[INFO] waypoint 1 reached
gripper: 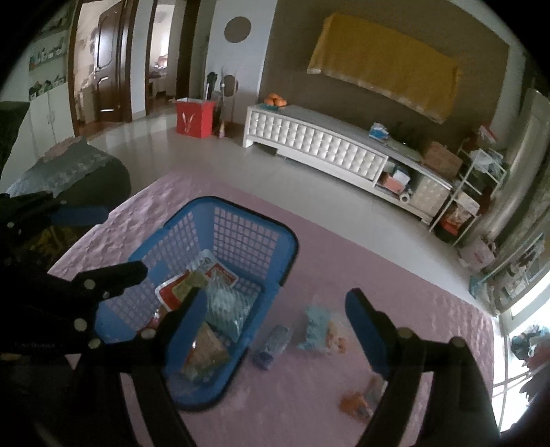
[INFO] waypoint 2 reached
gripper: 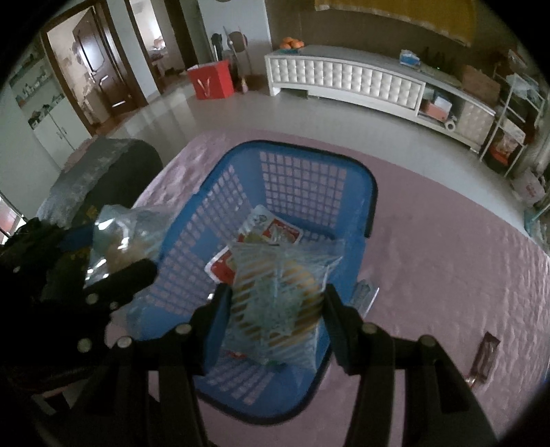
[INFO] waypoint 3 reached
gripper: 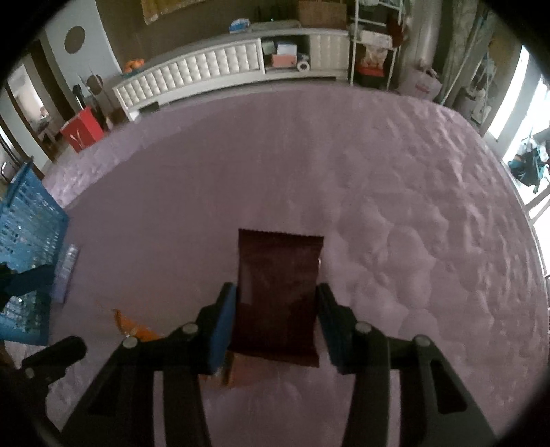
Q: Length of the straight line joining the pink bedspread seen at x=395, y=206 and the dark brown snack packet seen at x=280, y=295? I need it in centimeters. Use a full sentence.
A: From the pink bedspread seen at x=395, y=206 to the dark brown snack packet seen at x=280, y=295 it is 13cm.
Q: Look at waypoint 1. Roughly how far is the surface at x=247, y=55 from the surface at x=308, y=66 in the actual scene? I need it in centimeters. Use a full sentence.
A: In the real scene, the surface at x=247, y=55 and the surface at x=308, y=66 are separated by 57cm, point to point.
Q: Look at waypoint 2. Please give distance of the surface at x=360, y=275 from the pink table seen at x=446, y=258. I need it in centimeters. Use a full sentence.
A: The distance separating the surface at x=360, y=275 and the pink table seen at x=446, y=258 is roughly 16cm.
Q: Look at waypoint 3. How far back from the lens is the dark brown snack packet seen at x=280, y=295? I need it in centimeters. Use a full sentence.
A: The camera is separated from the dark brown snack packet seen at x=280, y=295 by 12cm.
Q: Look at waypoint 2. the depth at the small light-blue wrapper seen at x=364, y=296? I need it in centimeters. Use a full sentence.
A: From the lens, the small light-blue wrapper seen at x=364, y=296 is about 23cm away.
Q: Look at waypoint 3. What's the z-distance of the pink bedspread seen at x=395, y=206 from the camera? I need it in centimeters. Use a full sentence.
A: The pink bedspread seen at x=395, y=206 sits 17cm from the camera.
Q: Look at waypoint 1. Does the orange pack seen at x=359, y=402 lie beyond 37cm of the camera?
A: No.
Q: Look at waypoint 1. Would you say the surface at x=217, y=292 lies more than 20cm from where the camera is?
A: Yes.
